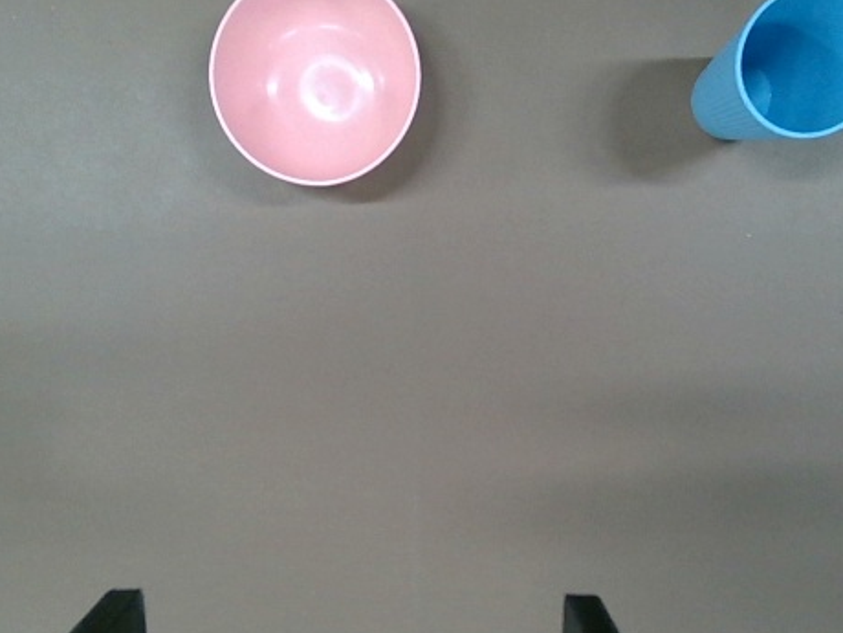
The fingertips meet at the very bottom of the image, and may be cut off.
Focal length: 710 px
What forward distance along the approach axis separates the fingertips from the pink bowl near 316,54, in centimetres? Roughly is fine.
35 centimetres
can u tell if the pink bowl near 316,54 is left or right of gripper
left
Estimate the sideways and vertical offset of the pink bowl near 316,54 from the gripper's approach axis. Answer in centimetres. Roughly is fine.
5 centimetres left, 22 centimetres up
